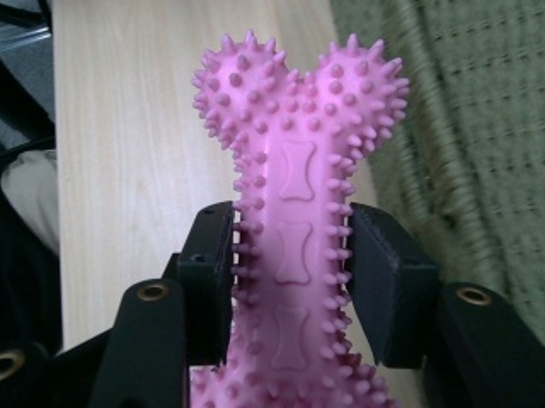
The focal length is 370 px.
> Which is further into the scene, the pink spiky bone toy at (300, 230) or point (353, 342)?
Point (353, 342), I'd say.
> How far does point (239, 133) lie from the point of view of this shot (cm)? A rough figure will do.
8 centimetres from the camera.
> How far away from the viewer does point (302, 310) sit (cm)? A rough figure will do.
Around 8 centimetres.
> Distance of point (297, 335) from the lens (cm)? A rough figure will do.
About 8 centimetres from the camera.
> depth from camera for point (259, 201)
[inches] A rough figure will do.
It's about 3 inches away.
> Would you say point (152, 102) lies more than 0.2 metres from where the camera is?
yes
